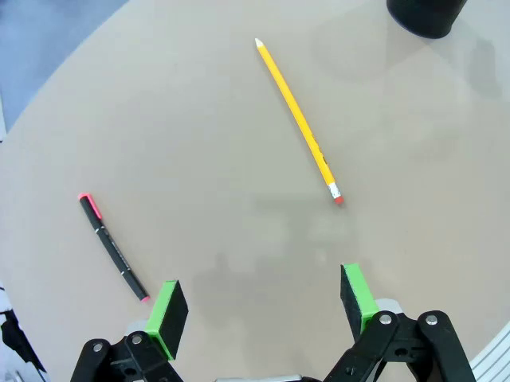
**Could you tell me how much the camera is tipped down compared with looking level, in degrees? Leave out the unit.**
78

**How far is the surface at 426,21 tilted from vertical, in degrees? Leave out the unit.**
1

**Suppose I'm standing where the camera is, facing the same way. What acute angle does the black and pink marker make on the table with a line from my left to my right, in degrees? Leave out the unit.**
52

